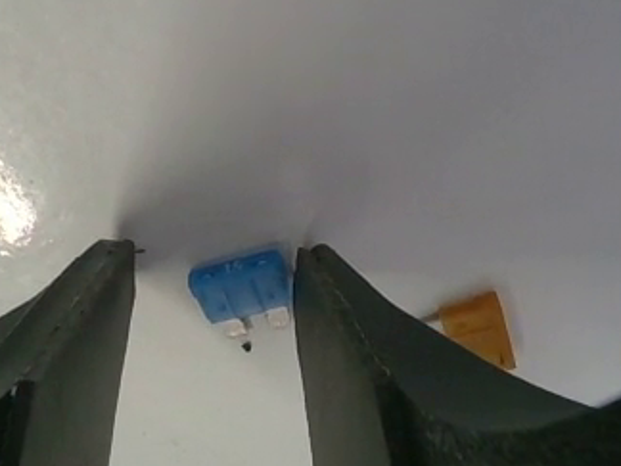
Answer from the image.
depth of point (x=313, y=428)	0.125 metres
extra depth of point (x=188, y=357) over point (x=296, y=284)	0.022 metres
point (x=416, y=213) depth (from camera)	0.151 metres
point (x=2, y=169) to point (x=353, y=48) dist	0.070 metres
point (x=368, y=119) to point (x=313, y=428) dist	0.055 metres
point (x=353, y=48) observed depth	0.131 metres
